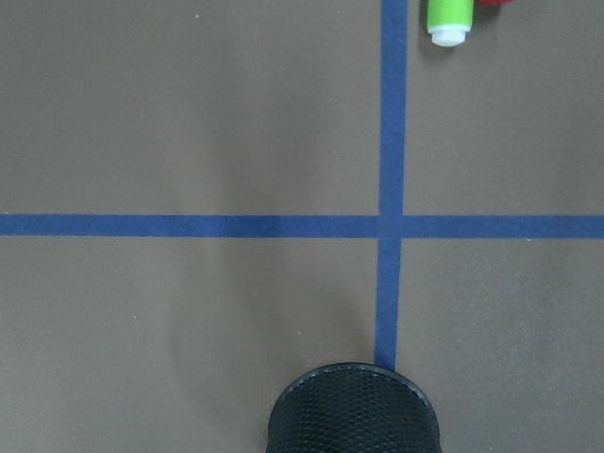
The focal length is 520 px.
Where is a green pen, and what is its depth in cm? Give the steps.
Location: (445, 19)
Edges: (427, 19), (471, 19)
Span in pixels = 471 - 427 = 44 px
Physical span ≈ 1.5 cm
Depth = focal length · physical span / span in pixels = 520 · 1.5 / 44 = 17.7 cm
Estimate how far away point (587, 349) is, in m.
0.233
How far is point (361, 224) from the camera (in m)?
0.224
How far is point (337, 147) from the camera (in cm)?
21.5
